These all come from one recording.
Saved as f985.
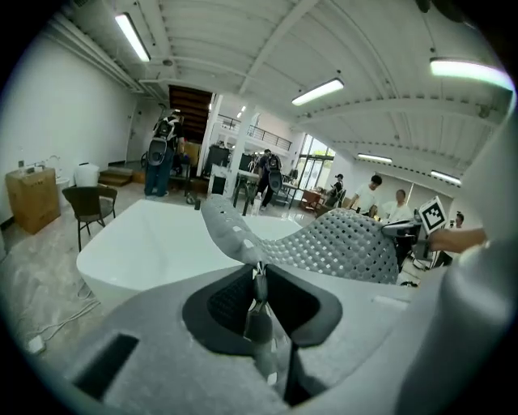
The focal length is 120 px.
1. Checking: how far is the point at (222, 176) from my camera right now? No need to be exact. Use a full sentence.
The z-distance from the camera to the point at (222, 176) is 2.7 meters.
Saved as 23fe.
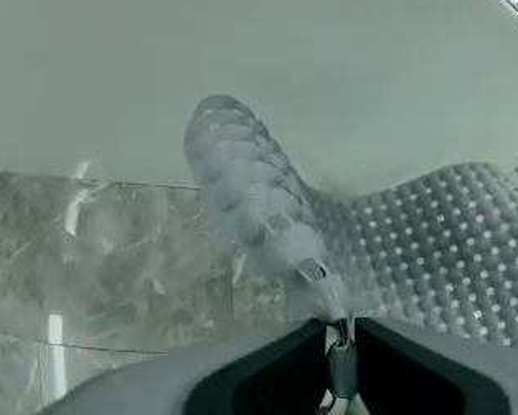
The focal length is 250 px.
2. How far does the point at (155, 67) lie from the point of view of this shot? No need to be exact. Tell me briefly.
The depth at the point at (155, 67) is 0.3 meters.
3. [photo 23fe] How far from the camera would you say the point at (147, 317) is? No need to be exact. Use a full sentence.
The camera is separated from the point at (147, 317) by 0.5 meters.
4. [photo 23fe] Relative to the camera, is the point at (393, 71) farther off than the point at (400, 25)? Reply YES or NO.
YES
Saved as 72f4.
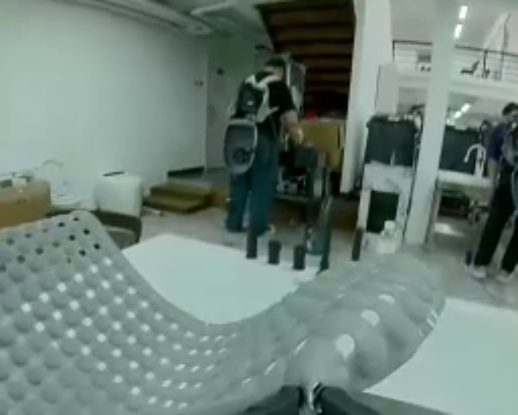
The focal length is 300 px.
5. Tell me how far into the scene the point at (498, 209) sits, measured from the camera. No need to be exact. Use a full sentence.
The z-distance from the camera to the point at (498, 209) is 1.9 meters.
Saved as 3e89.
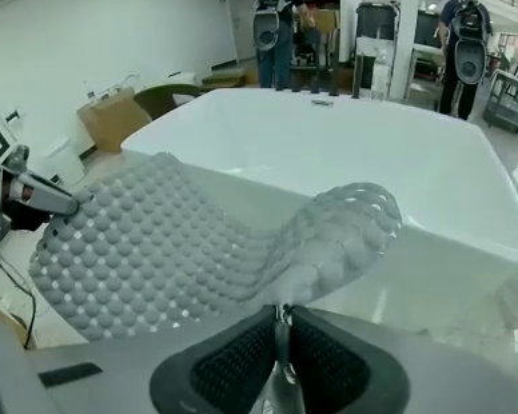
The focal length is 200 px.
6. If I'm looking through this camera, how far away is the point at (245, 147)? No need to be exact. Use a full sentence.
Relative to the camera, the point at (245, 147) sits at a depth of 1.3 meters.
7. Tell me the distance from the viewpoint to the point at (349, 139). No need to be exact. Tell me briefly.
The depth at the point at (349, 139) is 0.9 meters.
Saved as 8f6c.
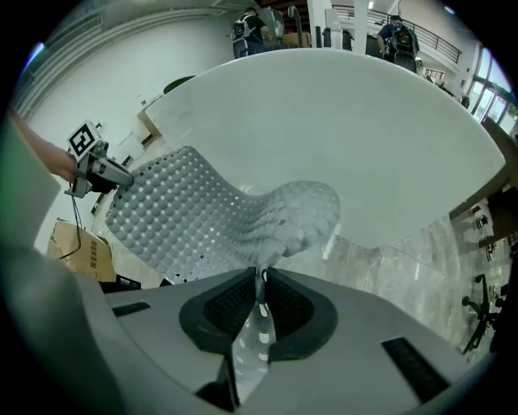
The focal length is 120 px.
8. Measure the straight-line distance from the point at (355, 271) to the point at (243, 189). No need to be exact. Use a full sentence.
The distance separating the point at (355, 271) and the point at (243, 189) is roughly 0.7 meters.
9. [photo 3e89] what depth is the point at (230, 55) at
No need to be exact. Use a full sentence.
Relative to the camera, the point at (230, 55) sits at a depth of 3.9 meters.
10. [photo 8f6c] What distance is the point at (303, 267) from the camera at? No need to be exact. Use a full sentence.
Looking through the camera, the point at (303, 267) is about 0.5 meters away.
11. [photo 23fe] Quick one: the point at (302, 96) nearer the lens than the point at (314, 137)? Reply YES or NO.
YES
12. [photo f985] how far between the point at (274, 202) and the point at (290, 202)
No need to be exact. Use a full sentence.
Going straight from the point at (274, 202) to the point at (290, 202) covers 0.5 meters.
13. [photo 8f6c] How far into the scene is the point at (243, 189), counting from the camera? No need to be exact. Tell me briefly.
The point at (243, 189) sits 0.7 meters from the camera.
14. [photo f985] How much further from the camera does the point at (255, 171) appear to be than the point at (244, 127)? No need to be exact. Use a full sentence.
From the camera, the point at (255, 171) is more distant than the point at (244, 127) by 0.6 meters.
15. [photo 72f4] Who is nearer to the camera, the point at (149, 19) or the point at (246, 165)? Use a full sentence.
The nearer to the camera, of the point at (149, 19) and the point at (246, 165), is the point at (246, 165).
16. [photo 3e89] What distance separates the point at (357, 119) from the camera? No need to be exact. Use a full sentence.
The estimated depth of the point at (357, 119) from the camera is 0.8 meters.
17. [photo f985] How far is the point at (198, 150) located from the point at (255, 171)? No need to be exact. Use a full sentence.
The point at (198, 150) and the point at (255, 171) are 1.6 meters apart.
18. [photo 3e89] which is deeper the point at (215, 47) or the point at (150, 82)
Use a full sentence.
From the camera's viewpoint, the farther of the point at (215, 47) and the point at (150, 82) is the point at (215, 47).
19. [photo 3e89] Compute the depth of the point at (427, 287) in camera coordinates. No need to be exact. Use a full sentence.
As far as I can tell, the point at (427, 287) is 0.4 meters from the camera.
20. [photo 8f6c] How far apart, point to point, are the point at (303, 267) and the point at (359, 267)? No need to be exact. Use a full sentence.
The distance separating the point at (303, 267) and the point at (359, 267) is roughly 0.3 meters.
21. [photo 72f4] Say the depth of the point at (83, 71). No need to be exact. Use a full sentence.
In camera coordinates, the point at (83, 71) has a depth of 3.1 meters.
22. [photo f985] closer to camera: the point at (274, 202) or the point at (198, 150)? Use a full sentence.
When the point at (274, 202) and the point at (198, 150) are compared by distance to the camera, the closer is the point at (198, 150).
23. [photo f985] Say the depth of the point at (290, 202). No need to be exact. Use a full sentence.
The point at (290, 202) lies at roughly 4.0 meters from the camera.
